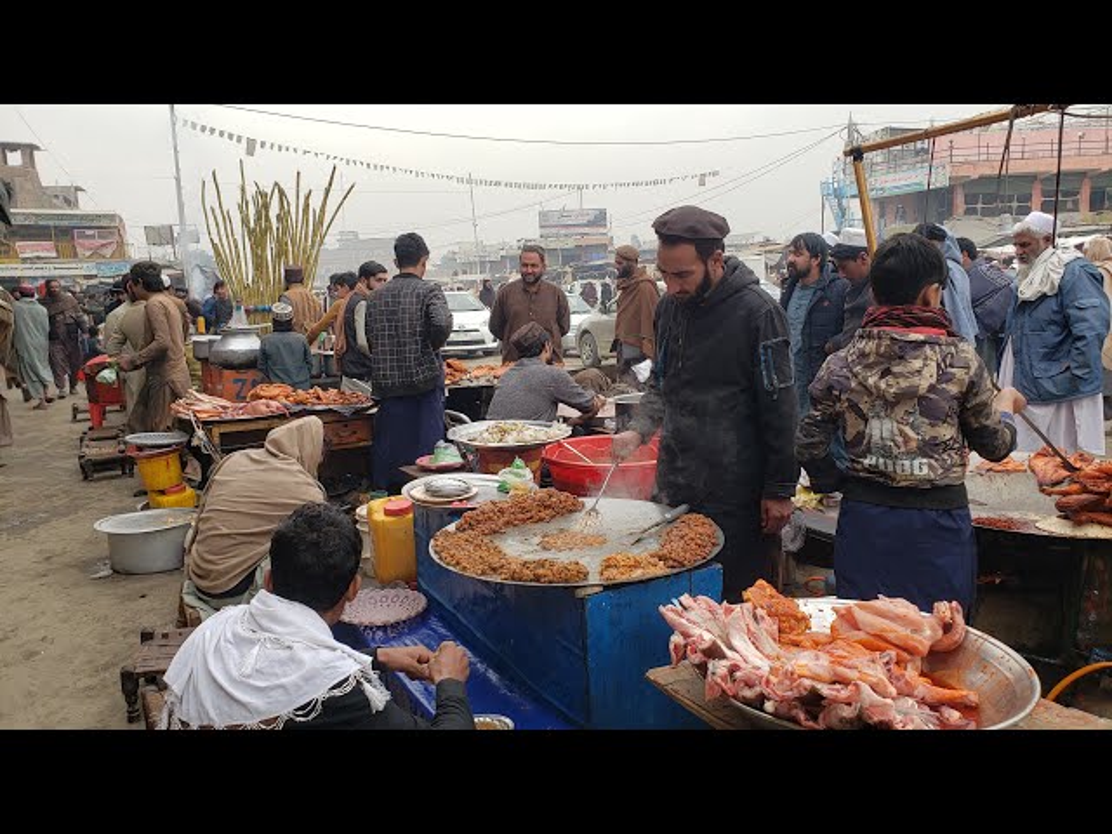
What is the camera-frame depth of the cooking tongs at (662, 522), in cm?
291.2
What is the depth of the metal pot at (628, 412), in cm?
542.0
